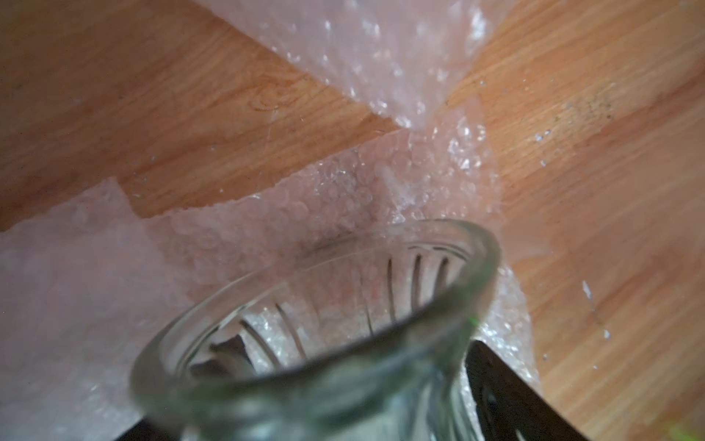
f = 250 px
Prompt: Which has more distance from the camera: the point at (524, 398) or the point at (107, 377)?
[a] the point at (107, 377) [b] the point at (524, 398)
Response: a

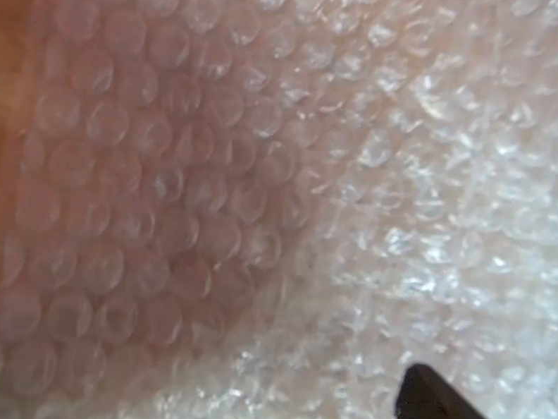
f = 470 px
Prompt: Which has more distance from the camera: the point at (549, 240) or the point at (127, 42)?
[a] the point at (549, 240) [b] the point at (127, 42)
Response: a

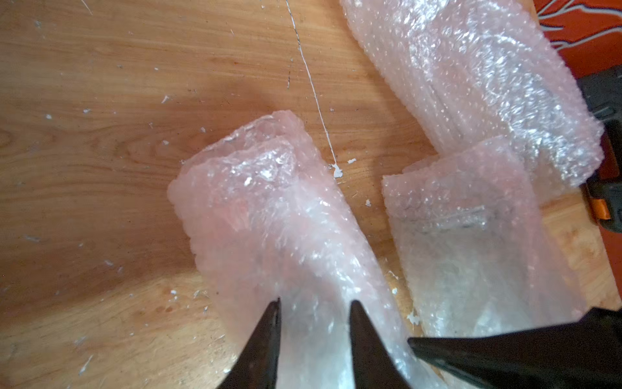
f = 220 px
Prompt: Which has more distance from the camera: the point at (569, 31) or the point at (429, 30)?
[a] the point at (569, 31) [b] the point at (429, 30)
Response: a

